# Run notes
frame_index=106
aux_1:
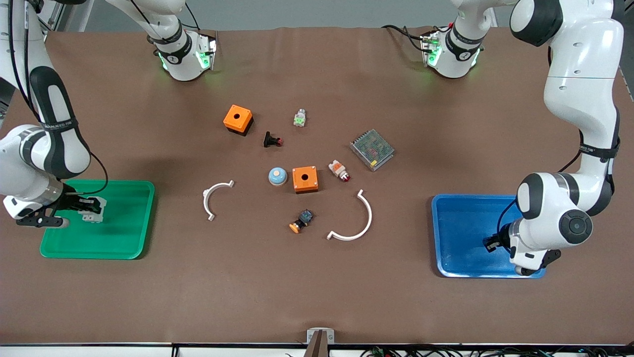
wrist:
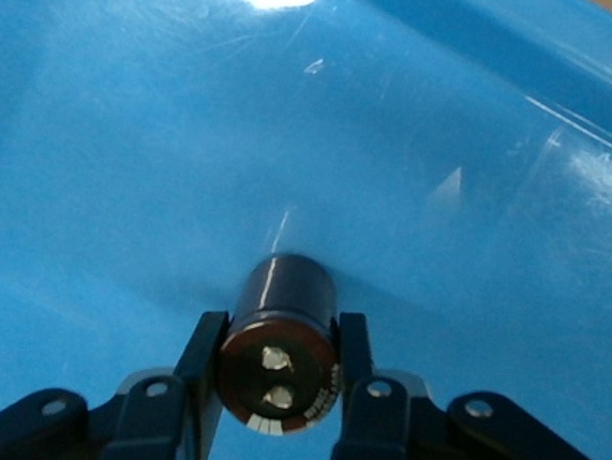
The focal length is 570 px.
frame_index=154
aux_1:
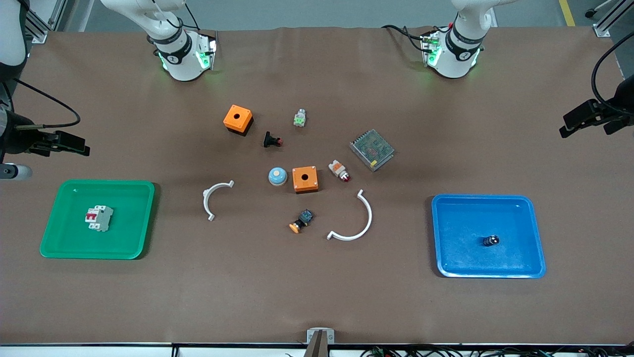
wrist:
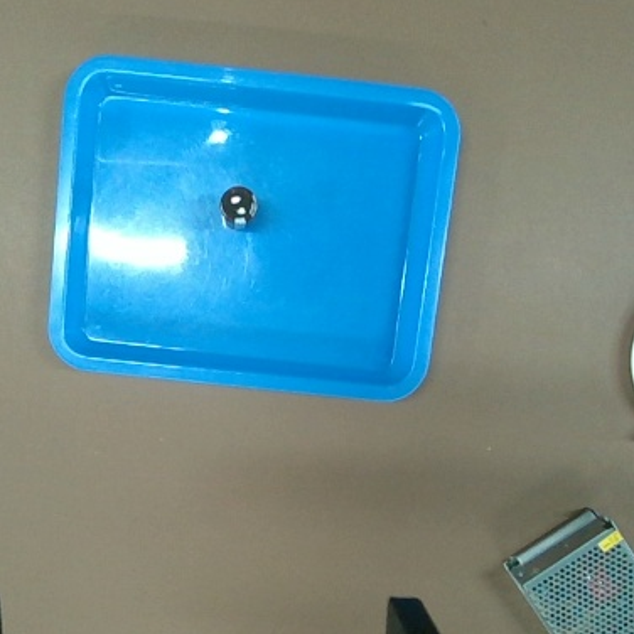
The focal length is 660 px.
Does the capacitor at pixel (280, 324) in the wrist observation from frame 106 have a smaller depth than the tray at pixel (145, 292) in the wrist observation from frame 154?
yep

